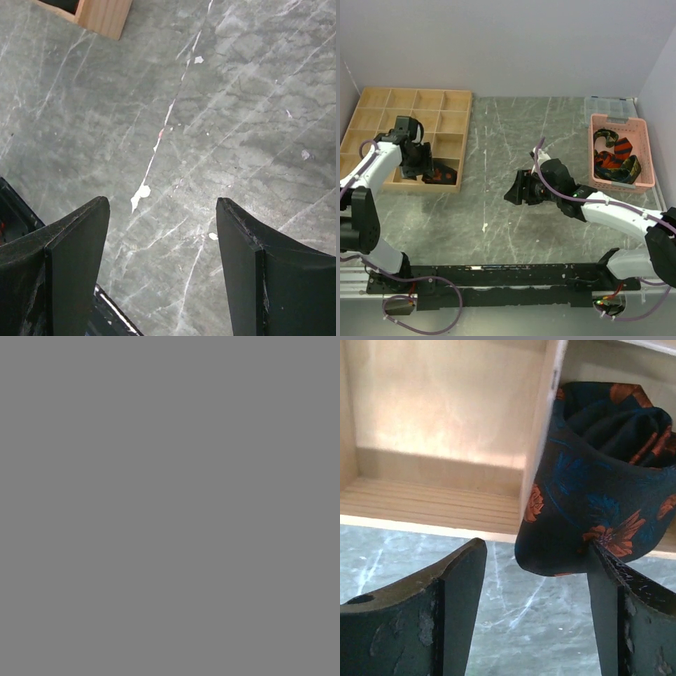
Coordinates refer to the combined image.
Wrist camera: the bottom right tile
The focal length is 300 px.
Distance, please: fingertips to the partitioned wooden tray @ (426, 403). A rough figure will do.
Roughly 4 inches

